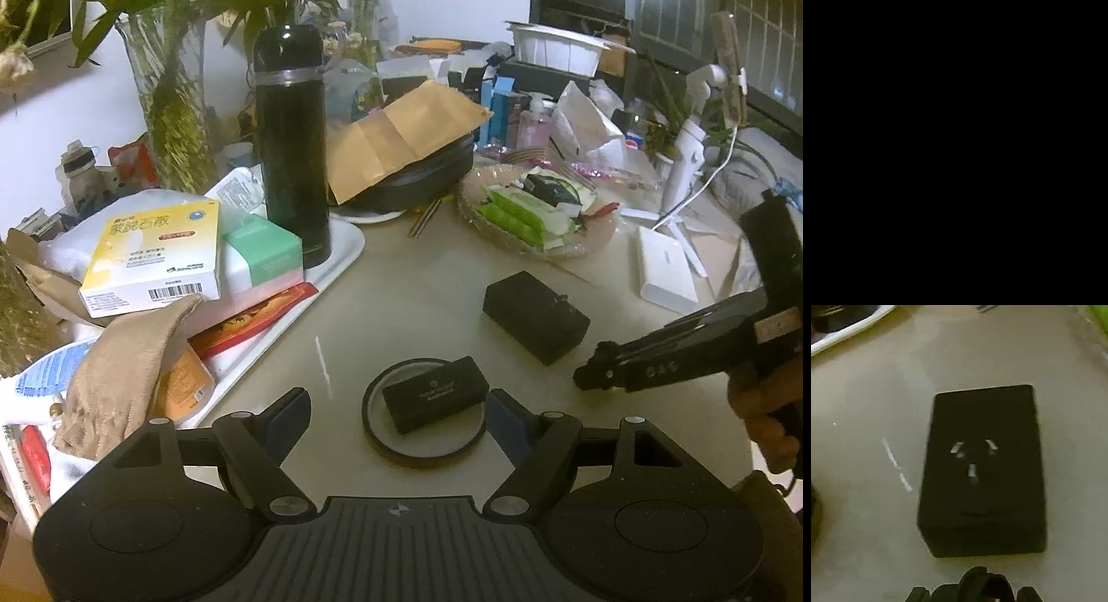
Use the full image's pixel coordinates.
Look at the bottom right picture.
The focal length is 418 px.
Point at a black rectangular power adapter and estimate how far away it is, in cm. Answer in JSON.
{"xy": [984, 471], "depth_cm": 17.7}
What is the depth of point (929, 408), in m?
0.254
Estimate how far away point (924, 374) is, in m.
0.277
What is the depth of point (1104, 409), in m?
0.231
